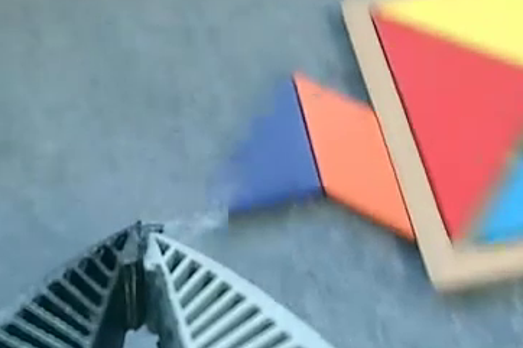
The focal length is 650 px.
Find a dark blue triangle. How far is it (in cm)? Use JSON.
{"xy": [273, 168], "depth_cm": 24.4}
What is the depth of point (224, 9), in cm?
28.6
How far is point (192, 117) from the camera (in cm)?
27.0
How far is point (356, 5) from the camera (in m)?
0.259
